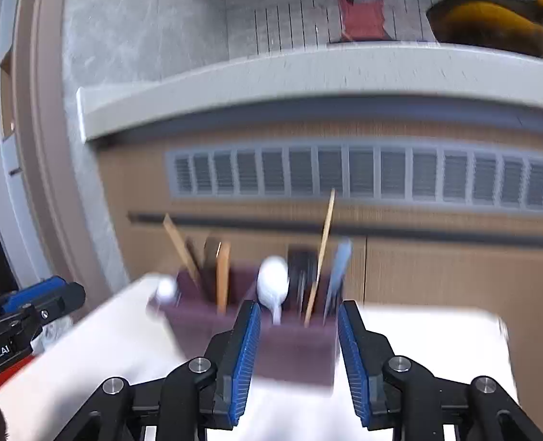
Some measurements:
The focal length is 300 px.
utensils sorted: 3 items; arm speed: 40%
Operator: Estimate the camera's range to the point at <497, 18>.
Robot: 0.293 meters
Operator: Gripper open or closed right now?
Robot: The gripper is open, with a gap between its blue-lined fingers.
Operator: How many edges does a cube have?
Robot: 12 edges
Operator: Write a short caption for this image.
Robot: A robot gripper faces a purple bin of utensils on a white surface.
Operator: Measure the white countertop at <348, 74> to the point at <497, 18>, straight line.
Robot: 0.344 meters
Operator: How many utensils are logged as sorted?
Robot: 3 items
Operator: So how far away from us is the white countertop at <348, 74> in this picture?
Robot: 0.275 meters
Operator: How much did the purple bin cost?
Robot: Can't tell the price from a photo.
